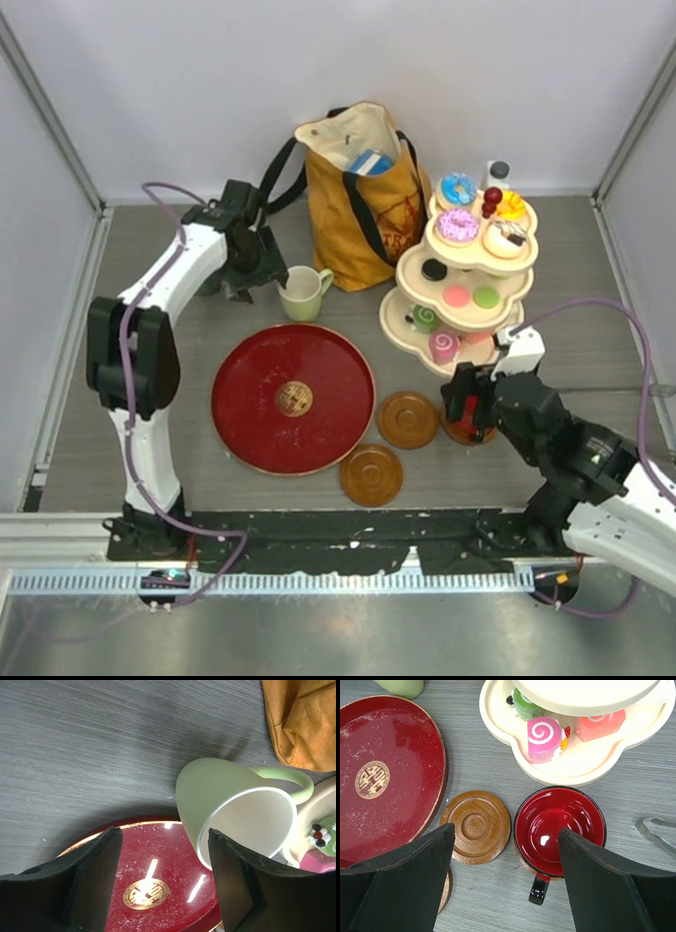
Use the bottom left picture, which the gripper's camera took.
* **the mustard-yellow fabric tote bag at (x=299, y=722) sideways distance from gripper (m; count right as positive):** +0.13
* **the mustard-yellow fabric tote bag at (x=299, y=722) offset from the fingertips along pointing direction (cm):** 10
